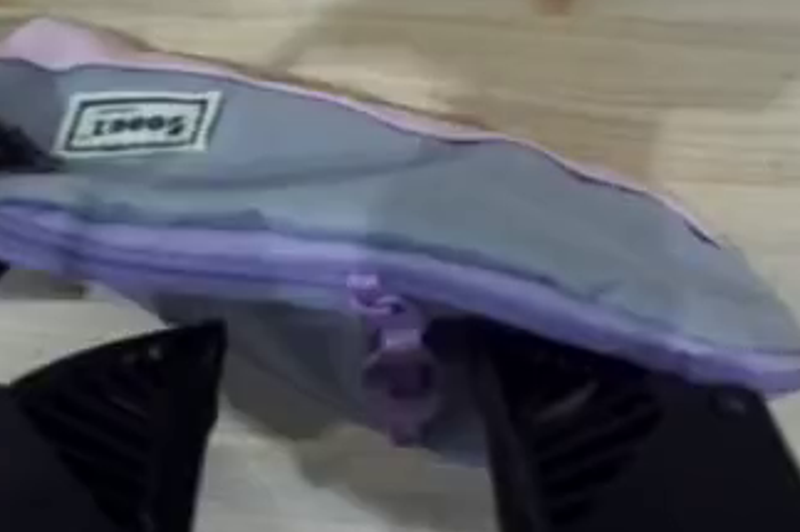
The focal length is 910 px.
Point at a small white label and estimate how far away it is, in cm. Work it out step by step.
Pixel: (125, 122)
Edges: (63, 123), (214, 123)
Apparent size = 214 - 63 = 151 px
Physical size ~ 3.7 cm
Distance = focal length * physical size / apparent size = 910 * 3.7 / 151 = 22.3 cm
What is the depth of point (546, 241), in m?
0.205
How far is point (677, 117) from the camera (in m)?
0.260
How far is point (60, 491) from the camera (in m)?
0.126
